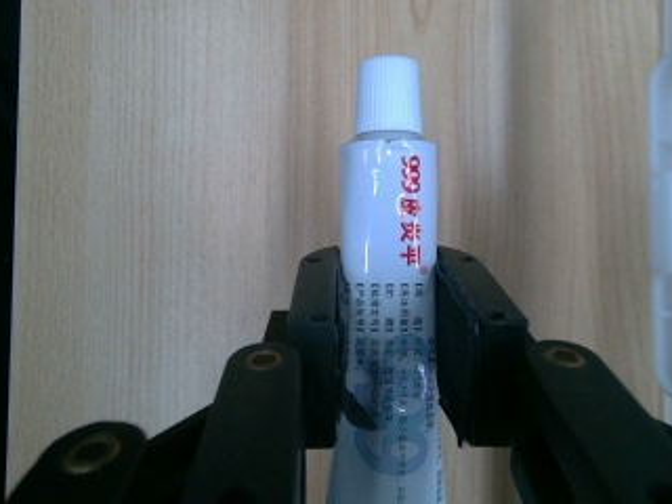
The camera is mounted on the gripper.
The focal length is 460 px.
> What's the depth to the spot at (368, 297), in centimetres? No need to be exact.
9 centimetres
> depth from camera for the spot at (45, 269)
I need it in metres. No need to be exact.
0.14 metres
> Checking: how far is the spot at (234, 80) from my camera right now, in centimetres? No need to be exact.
14 centimetres
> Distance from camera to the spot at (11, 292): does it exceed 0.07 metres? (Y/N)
Y
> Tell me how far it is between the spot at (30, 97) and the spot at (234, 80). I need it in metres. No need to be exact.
0.06 metres
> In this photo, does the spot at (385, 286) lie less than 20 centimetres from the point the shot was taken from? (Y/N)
Y
